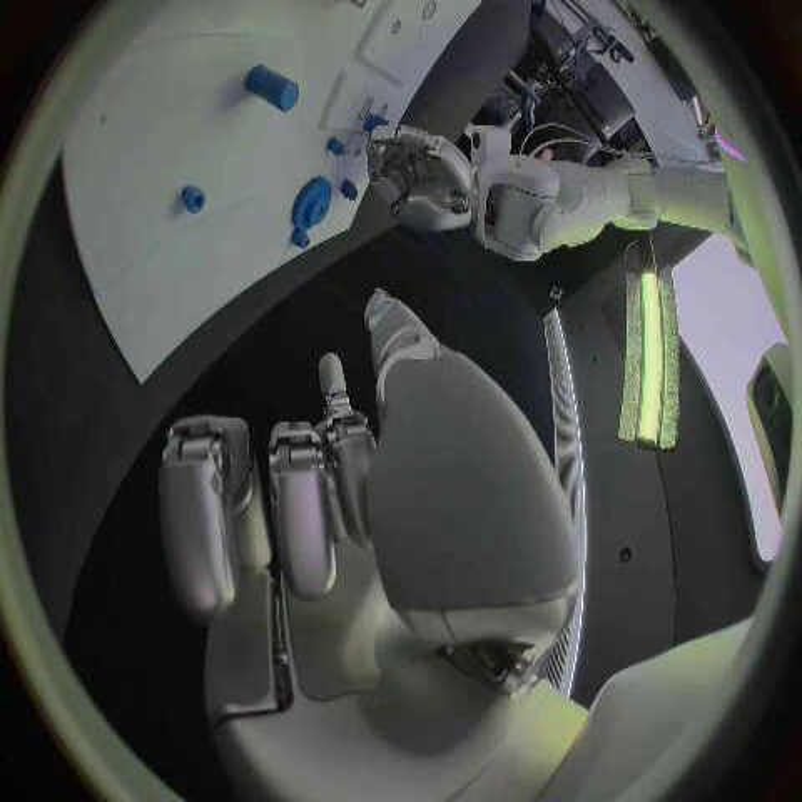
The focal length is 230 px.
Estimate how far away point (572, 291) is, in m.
2.07
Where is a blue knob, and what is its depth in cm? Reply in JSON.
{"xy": [313, 203], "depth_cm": 21.7}
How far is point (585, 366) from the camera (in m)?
1.55
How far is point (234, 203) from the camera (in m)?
0.13
